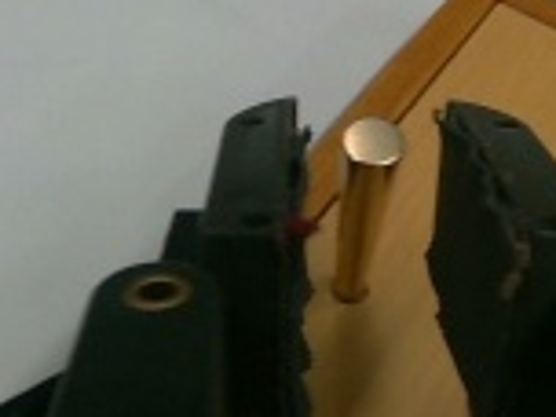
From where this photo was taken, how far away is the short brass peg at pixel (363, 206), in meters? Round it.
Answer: 0.09 meters
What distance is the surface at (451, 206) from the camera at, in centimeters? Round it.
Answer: 10 centimeters
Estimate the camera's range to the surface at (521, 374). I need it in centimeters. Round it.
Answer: 8 centimeters
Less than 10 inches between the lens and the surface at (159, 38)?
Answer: yep
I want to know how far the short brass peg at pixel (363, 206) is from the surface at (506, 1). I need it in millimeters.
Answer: 95 millimeters
